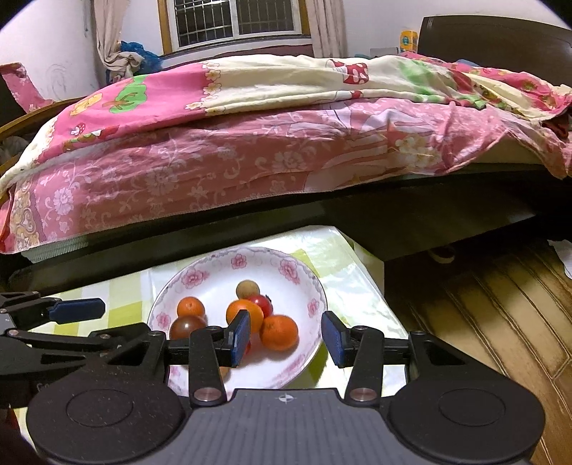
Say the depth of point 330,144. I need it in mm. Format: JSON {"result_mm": 320}
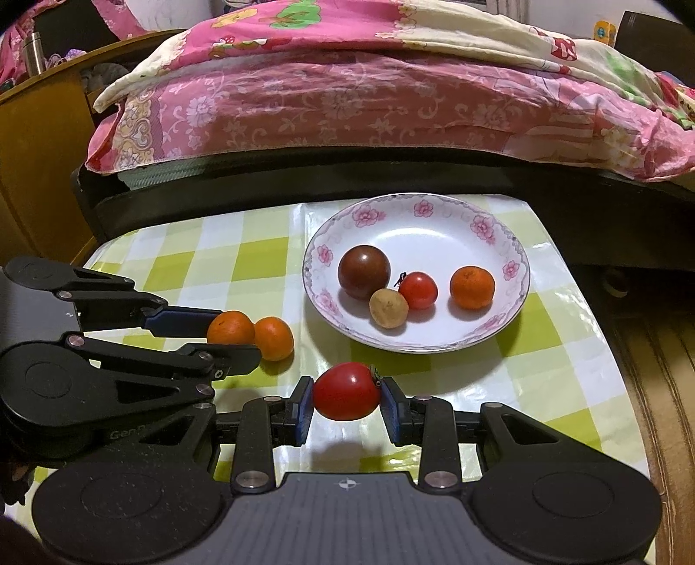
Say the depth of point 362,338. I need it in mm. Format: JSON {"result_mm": 204}
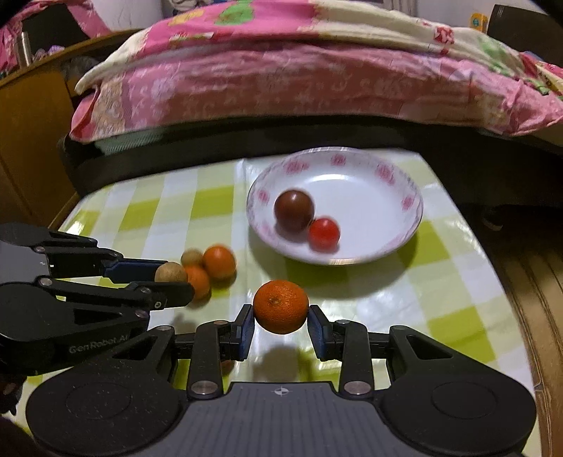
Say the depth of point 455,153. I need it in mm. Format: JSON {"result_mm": 352}
